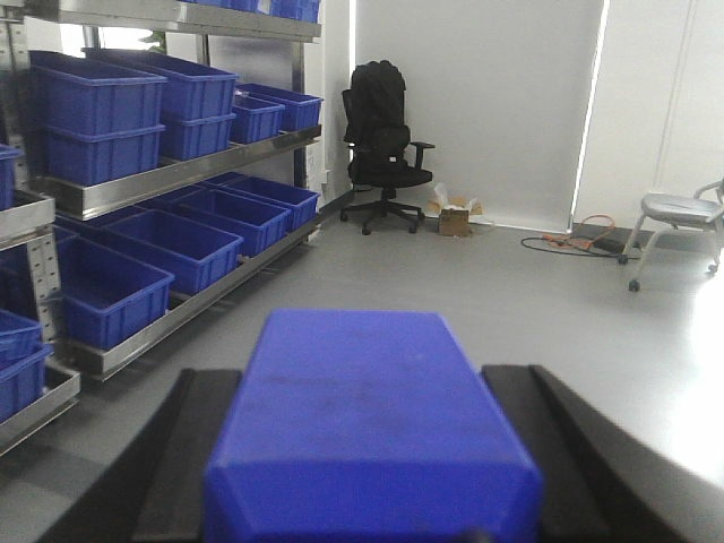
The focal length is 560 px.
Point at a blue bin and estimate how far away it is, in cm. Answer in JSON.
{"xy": [197, 246], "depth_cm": 245.8}
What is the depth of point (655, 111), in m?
3.314
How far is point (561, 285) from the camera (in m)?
2.865
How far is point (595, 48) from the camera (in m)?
3.378
